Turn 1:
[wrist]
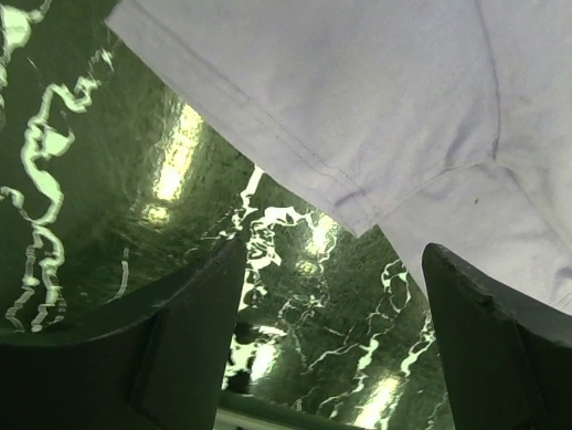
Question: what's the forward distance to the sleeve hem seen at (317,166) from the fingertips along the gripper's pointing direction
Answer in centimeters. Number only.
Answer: 9.9

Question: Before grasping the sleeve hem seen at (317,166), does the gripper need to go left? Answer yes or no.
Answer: Yes

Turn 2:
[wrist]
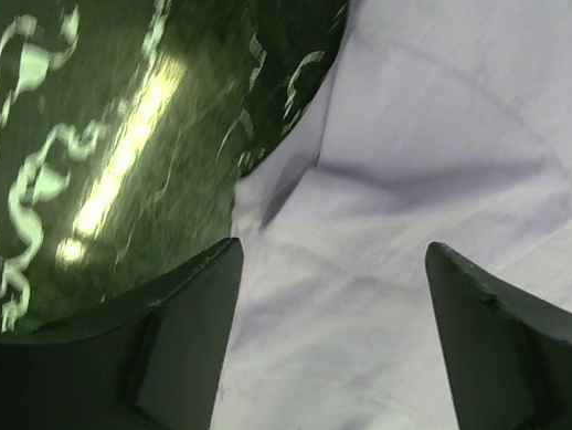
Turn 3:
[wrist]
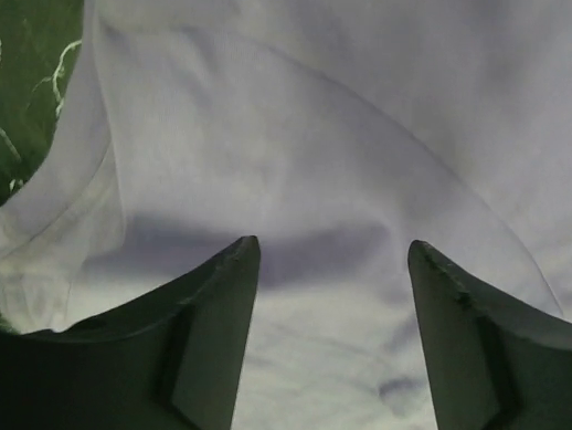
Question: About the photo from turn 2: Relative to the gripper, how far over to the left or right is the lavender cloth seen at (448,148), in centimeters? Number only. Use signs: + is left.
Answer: -7.1

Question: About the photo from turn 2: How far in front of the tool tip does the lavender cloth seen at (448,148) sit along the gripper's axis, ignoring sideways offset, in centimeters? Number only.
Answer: 12.0

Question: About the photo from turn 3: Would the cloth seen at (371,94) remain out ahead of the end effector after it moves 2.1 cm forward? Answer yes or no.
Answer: Yes

